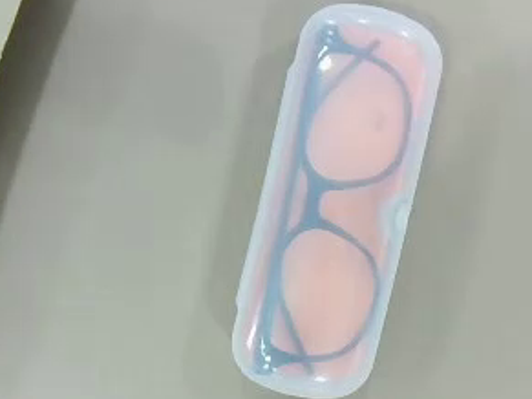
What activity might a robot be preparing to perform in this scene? Possibly picking up or opening the container
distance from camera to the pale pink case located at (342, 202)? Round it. 11 inches
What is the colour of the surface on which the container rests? Grey
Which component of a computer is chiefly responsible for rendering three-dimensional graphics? The graphics processing unit (GPU)
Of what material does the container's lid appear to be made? Translucent plastic
